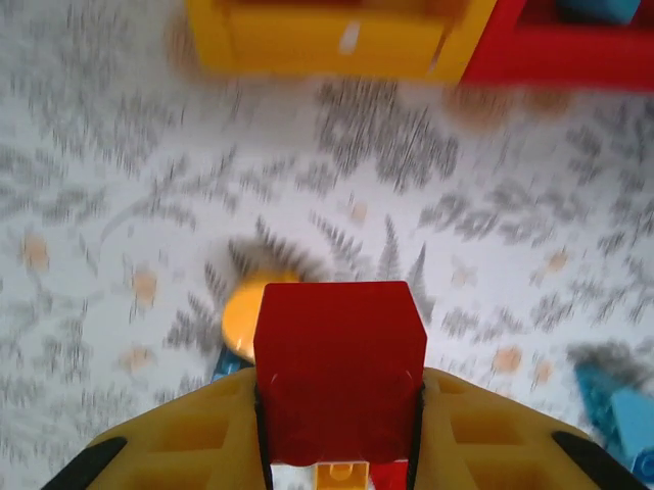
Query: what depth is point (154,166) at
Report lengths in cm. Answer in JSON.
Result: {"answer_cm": 20.8}
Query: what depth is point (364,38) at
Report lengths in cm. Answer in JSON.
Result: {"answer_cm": 16.7}
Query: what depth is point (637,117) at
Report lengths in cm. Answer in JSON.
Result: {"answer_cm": 23.1}
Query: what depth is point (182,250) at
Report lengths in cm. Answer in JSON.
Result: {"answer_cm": 21.8}
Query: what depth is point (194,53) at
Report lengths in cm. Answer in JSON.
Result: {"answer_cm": 19.9}
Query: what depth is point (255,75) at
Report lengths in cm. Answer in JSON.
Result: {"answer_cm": 20.5}
